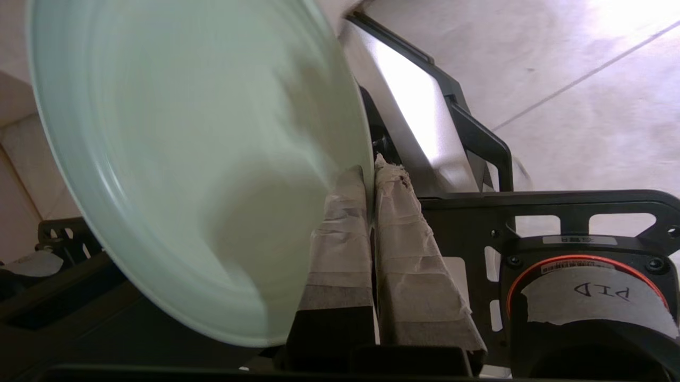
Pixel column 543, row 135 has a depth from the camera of 61.4 cm.
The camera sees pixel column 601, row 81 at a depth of 55.7 cm.
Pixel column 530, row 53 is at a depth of 58.2 cm.
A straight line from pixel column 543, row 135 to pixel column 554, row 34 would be 16.9 cm long.
